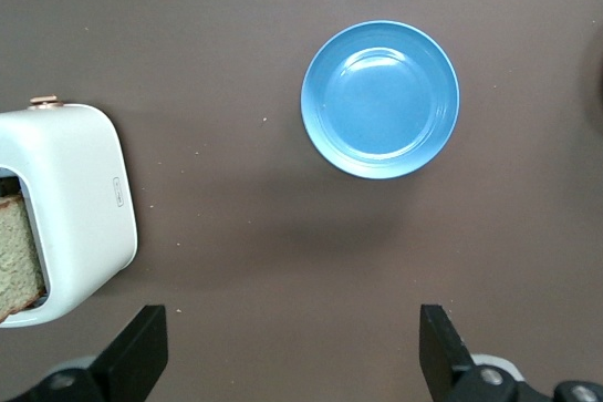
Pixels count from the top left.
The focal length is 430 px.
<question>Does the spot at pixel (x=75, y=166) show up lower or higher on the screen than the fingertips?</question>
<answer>higher</answer>
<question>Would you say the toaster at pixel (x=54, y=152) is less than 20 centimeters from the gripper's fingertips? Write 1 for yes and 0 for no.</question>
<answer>0</answer>
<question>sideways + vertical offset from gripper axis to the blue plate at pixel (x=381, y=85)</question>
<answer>right 8.5 centimeters / up 11.1 centimeters</answer>
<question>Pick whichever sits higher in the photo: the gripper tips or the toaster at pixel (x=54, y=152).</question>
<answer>the toaster at pixel (x=54, y=152)</answer>
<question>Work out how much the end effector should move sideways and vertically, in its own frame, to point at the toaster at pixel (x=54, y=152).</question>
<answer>left 26.5 centimeters / up 3.7 centimeters</answer>
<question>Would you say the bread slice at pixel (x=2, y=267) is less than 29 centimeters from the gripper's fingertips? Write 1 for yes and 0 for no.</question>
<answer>0</answer>
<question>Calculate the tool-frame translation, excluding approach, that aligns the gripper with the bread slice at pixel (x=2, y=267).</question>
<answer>left 29.5 centimeters / down 7.0 centimeters</answer>
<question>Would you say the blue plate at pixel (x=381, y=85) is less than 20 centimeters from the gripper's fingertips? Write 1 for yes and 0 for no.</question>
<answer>0</answer>
